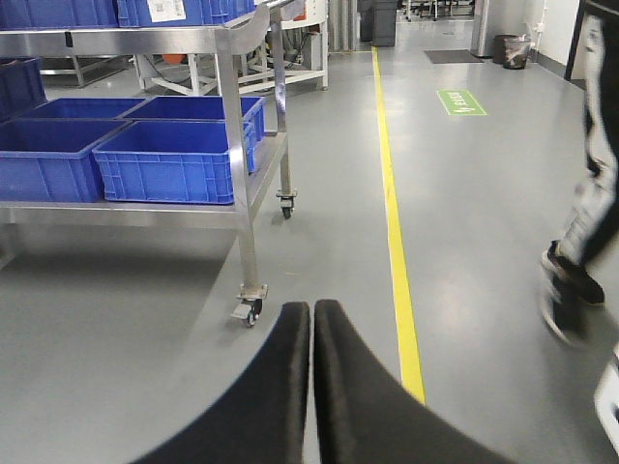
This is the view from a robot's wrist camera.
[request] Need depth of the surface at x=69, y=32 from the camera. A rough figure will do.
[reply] roughly 118 cm
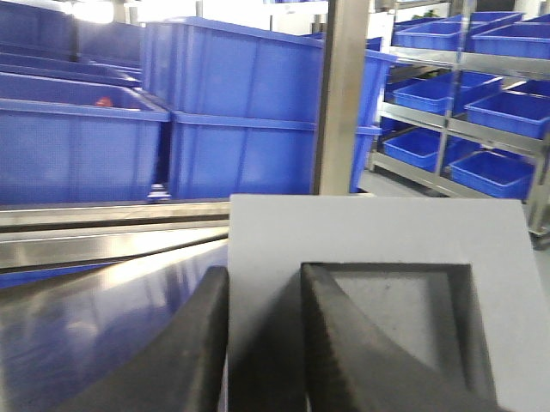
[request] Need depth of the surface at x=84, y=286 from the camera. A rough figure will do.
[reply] roughly 60 cm
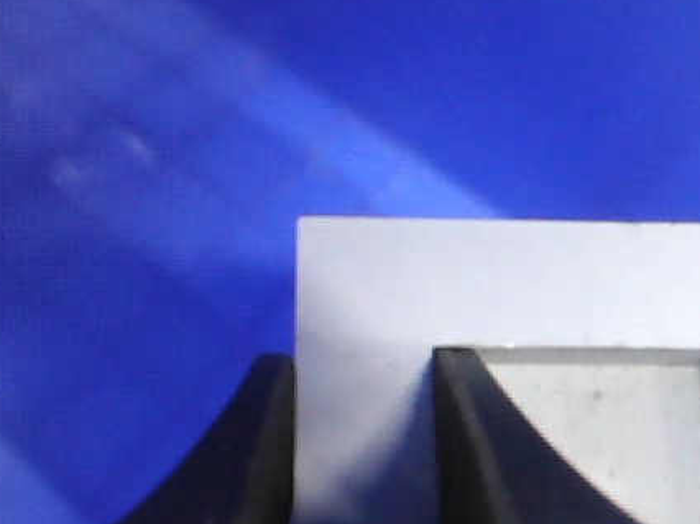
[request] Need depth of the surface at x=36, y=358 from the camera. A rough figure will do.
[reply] roughly 25 cm
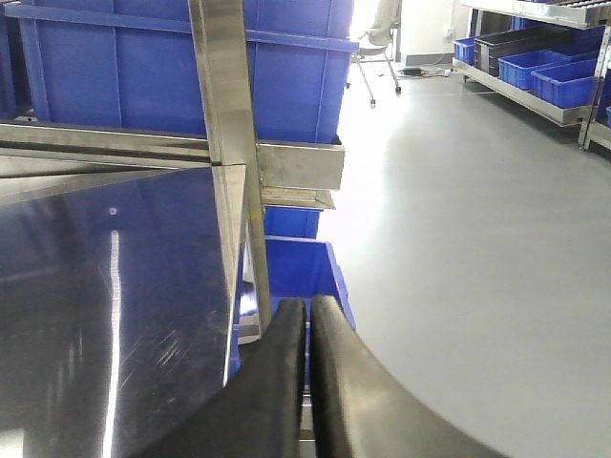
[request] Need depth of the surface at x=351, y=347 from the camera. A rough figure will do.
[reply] roughly 9 cm
